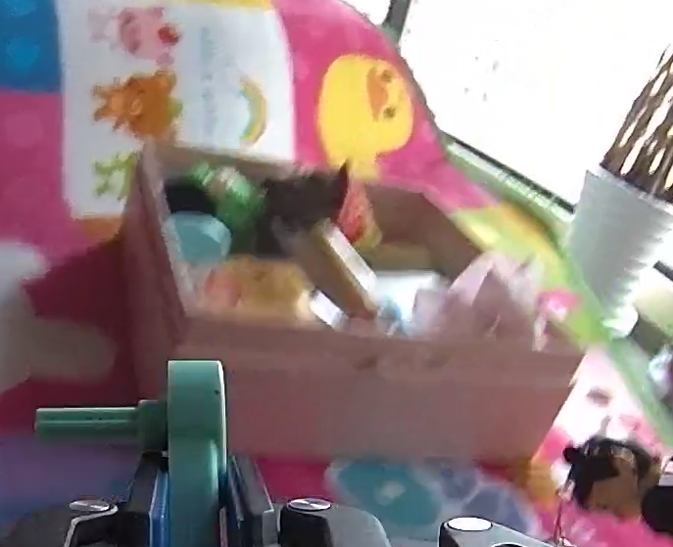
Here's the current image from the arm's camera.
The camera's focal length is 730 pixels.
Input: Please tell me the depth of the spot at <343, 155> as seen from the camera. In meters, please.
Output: I'd say 0.625 m.
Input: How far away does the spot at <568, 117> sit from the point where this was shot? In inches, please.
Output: About 94.2 in from the camera.
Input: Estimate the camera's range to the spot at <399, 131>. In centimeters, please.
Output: Looks like 67.0 cm.
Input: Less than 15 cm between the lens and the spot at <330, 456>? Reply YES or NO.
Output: NO.
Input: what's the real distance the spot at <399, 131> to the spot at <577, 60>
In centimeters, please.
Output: Straight line: 191.3 cm.
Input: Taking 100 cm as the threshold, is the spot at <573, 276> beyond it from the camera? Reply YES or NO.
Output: NO.
